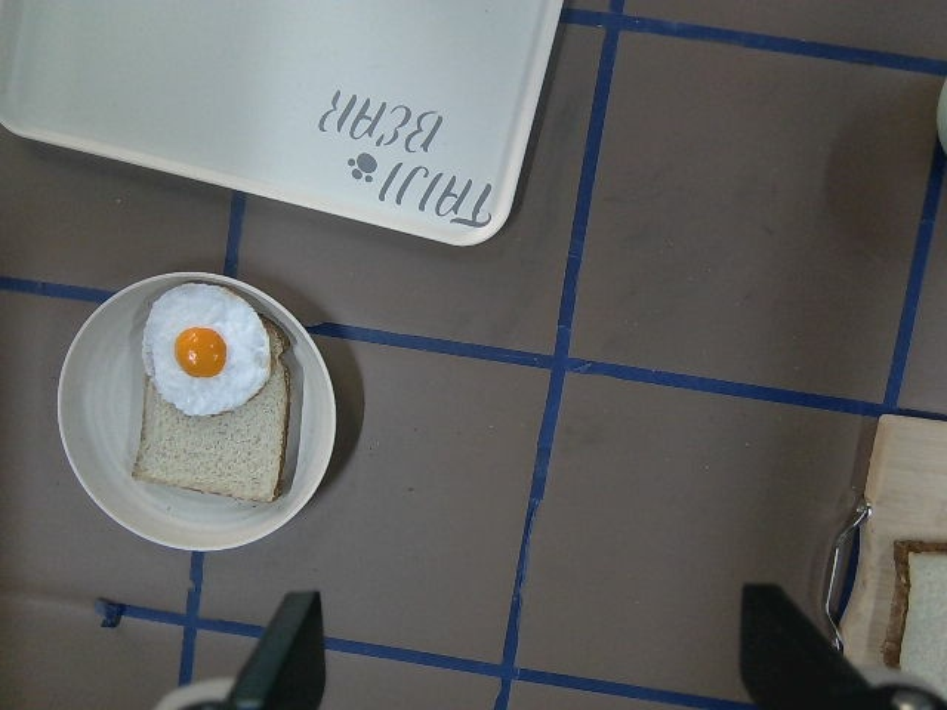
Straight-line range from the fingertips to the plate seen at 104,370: 446mm.
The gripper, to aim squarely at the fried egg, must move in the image up.
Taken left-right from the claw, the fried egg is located 201mm left.
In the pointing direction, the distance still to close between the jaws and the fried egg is 318mm.
